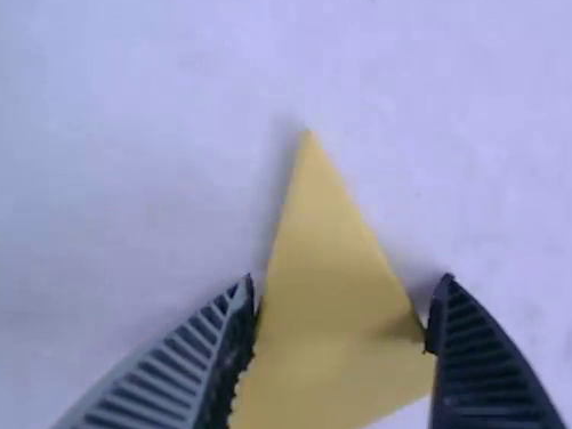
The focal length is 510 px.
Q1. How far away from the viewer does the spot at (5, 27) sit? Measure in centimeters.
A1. Approx. 11 cm.

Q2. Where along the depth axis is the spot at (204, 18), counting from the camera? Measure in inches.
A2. Approx. 4 in.

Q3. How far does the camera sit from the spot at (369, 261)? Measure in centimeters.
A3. Approx. 11 cm.

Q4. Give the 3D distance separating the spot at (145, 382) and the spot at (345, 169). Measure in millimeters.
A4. Approx. 57 mm.

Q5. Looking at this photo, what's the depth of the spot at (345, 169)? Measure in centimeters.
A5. Approx. 11 cm.

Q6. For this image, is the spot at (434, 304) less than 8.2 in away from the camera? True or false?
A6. True.

